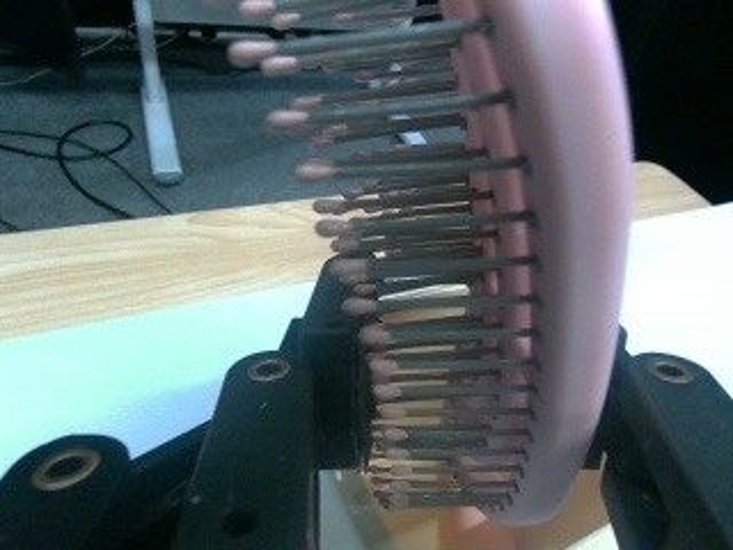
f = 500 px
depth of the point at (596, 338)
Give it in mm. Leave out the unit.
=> 65
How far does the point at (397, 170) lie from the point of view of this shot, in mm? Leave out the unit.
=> 72
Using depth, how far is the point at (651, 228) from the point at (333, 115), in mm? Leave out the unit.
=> 400
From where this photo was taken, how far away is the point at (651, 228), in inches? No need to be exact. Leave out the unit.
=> 15
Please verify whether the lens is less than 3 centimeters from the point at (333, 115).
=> No
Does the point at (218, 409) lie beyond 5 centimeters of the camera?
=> Yes
